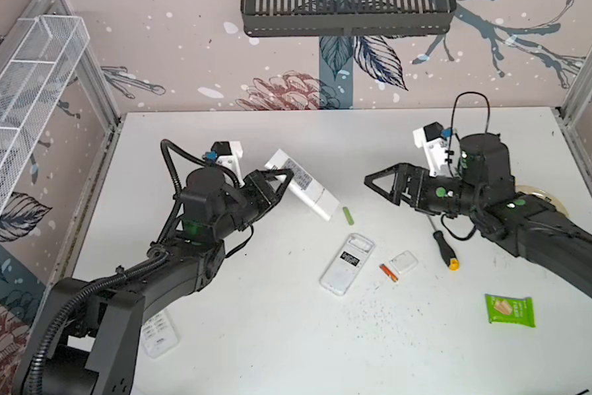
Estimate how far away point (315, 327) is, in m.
0.880
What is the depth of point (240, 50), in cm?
113.1
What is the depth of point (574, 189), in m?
1.081
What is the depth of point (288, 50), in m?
1.136
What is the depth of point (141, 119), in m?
1.238
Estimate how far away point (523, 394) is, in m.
0.814
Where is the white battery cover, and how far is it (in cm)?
(404, 261), 96.0 cm
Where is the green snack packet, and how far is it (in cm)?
(500, 310), 88.9 cm
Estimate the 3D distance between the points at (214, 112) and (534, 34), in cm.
80.1
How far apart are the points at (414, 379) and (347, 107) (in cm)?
67.5
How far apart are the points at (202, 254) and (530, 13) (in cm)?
87.5
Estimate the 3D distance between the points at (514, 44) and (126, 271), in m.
0.981
